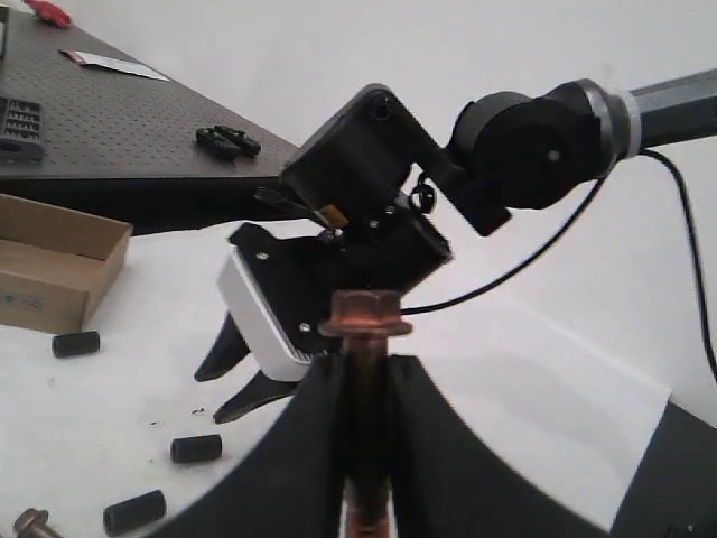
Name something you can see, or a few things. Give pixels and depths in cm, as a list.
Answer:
- copper bolt (361, 319): 11.1 cm

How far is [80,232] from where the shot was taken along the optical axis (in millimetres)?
572

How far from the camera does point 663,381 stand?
749 millimetres

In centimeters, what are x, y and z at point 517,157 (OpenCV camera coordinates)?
(8.0, -4.4, 28.1)

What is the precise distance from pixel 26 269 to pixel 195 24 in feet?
2.699

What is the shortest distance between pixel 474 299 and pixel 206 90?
0.766 meters

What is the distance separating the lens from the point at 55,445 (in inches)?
14.60

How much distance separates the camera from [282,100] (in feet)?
3.554

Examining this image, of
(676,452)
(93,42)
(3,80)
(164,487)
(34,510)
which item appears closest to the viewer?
(34,510)

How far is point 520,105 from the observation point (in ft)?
0.917

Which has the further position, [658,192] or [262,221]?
[262,221]

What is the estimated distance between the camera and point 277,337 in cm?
22.3

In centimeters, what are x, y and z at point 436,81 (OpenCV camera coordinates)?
(12.3, -26.2, 88.5)

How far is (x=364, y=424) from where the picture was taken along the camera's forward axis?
0.109m

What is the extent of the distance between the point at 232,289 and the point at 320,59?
2.806ft

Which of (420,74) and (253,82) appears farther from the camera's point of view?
(253,82)

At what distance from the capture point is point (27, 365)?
1.398ft

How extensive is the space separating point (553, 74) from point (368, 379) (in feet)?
2.531
